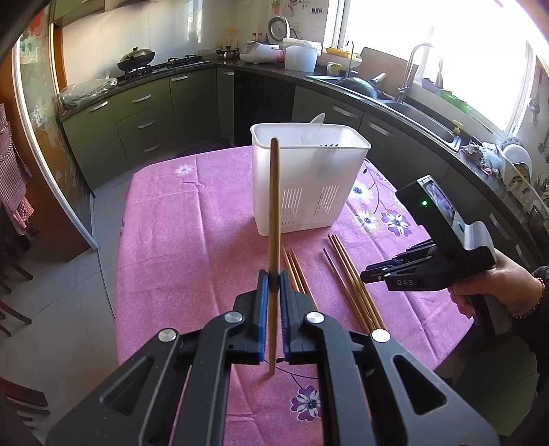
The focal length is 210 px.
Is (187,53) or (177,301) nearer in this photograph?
(177,301)

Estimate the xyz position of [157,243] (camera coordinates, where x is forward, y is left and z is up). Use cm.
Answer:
(30.2, 18.4, -2.9)

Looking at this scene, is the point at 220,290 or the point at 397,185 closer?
the point at 220,290

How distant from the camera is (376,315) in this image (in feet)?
0.82

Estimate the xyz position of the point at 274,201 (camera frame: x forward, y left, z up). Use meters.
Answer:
(0.119, -0.001, 0.013)

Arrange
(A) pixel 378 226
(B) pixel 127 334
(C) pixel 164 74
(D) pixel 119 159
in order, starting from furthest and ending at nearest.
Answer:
(D) pixel 119 159 → (C) pixel 164 74 → (A) pixel 378 226 → (B) pixel 127 334

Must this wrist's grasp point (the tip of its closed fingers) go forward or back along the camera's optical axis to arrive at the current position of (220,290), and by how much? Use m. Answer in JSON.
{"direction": "forward", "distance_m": 0.135}

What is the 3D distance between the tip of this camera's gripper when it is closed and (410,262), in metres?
0.17

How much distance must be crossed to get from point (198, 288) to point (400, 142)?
807 mm

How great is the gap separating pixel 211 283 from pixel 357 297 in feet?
0.67

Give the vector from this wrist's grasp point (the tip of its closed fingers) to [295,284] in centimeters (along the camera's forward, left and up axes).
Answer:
(14.6, -3.1, -4.5)

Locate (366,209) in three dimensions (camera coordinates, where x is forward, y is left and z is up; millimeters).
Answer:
(388, -186, 31)

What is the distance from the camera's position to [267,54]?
1.09 meters

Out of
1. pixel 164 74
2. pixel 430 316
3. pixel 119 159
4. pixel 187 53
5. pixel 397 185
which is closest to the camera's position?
pixel 430 316

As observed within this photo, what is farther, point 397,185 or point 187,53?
point 187,53

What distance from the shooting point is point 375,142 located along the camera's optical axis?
0.74m

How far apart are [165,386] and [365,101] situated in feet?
3.08

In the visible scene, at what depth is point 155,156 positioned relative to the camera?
1537 mm

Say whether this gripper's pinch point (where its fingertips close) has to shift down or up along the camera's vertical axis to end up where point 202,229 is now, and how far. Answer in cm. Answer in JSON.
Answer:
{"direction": "up", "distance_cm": 2.9}

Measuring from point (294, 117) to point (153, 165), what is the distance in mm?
846

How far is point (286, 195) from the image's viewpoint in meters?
0.27

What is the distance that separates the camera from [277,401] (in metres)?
0.18

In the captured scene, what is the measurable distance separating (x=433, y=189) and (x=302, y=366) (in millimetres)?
247

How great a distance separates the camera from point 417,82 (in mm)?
797

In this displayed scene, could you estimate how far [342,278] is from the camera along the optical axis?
0.29 m

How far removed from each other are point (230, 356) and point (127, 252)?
310 mm

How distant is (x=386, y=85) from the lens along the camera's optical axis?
90.6 cm
